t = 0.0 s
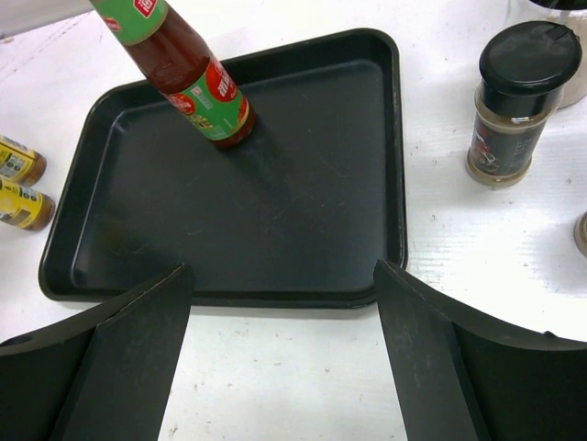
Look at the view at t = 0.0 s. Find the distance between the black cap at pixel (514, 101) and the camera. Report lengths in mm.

171 millimetres or so.

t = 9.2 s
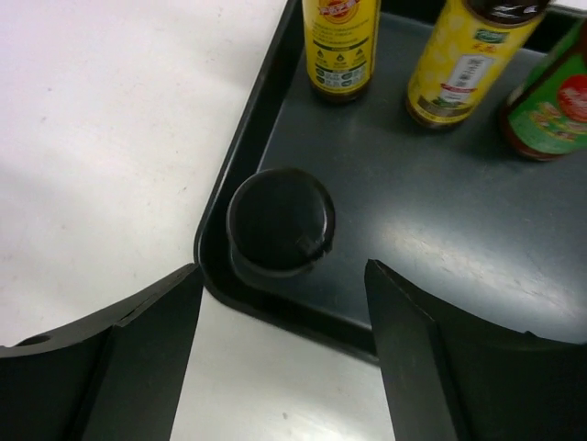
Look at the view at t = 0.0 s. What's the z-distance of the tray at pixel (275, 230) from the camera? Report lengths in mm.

Looks like 298 millimetres.

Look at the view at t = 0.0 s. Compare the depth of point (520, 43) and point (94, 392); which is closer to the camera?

The closer one is point (94, 392).

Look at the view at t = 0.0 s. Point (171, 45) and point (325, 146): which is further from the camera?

It's point (325, 146).

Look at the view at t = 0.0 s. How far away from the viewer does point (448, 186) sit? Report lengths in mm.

Point (448, 186) sits about 262 millimetres away.

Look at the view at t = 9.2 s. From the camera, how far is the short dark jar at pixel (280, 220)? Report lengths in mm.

I'd say 134 millimetres.

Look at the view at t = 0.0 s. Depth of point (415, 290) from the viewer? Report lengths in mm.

It's 106 millimetres away.

